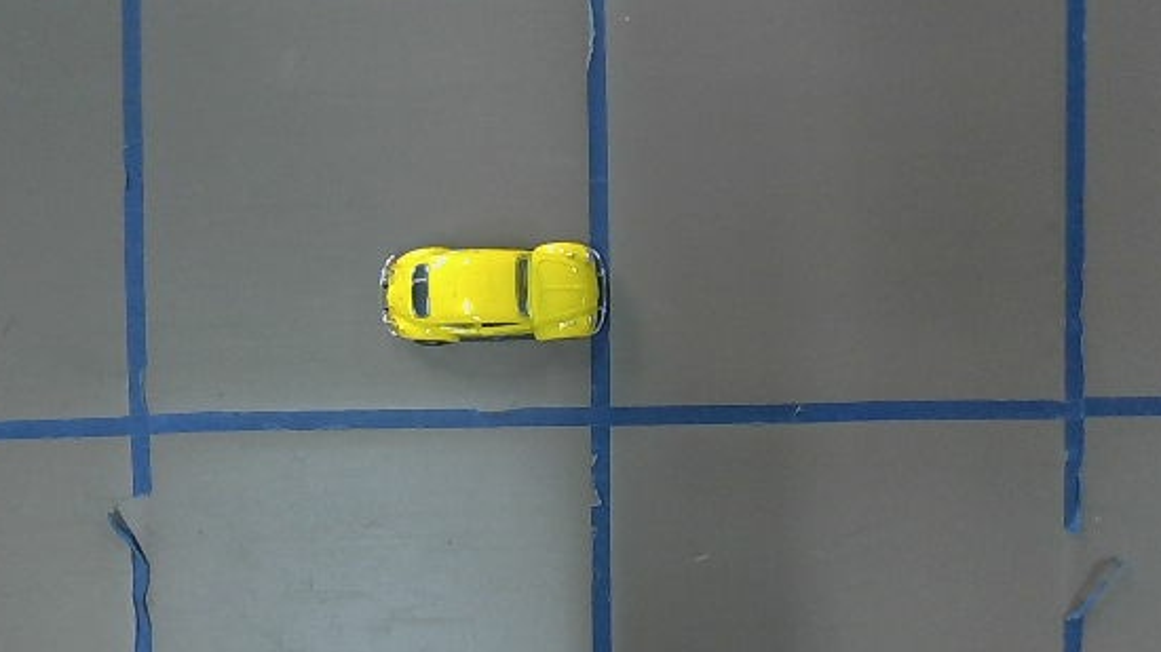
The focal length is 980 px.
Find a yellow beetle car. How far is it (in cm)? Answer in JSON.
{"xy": [444, 296], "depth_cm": 46.7}
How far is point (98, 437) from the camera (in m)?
0.51
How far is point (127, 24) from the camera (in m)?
0.51
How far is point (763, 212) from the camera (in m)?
0.50
